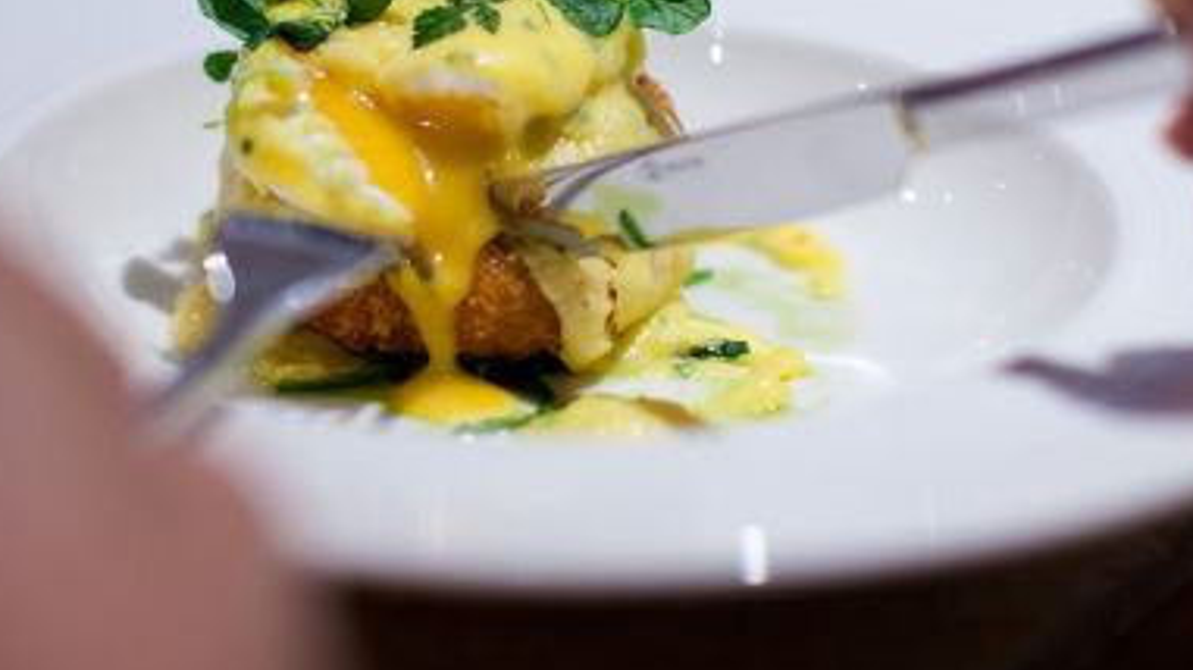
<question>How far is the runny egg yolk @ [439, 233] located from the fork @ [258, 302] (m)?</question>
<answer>0.049 m.</answer>
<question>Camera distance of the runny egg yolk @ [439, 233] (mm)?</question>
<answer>453 mm.</answer>
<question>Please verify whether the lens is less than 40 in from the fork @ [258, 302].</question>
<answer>Yes.</answer>
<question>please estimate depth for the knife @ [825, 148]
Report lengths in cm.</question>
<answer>42.0 cm.</answer>
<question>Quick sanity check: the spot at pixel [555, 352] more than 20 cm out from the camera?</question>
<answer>Yes.</answer>
